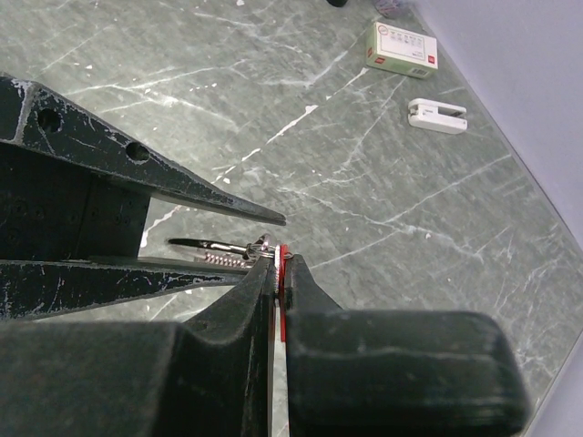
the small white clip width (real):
43 mm
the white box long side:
115 mm
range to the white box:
539 mm
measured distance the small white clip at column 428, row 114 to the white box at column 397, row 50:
107 mm
